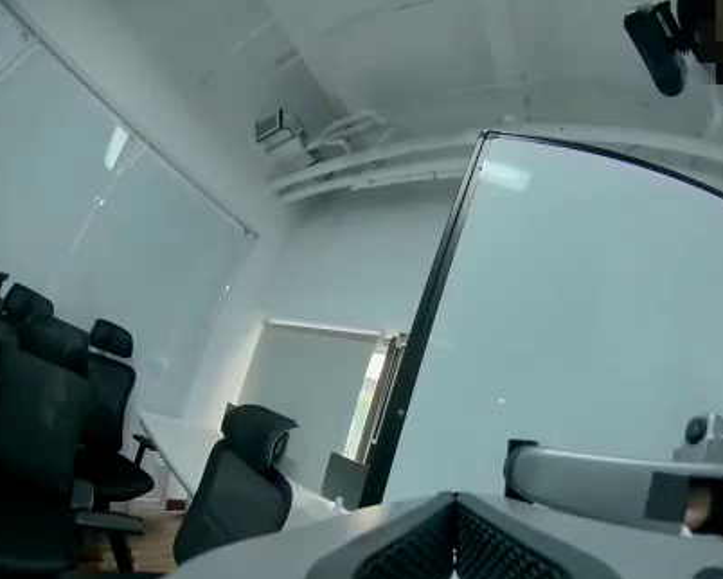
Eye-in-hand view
the whiteboard at 628,311 distance to camera	0.19 meters
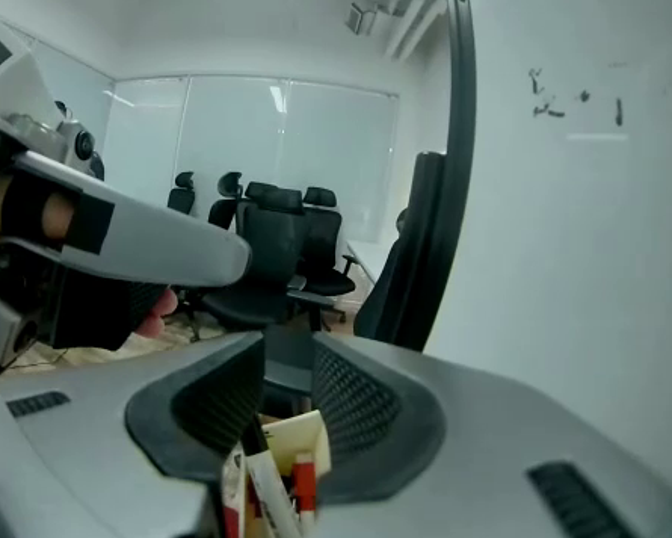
the spot at pixel 189,73 distance to camera	1.52 meters
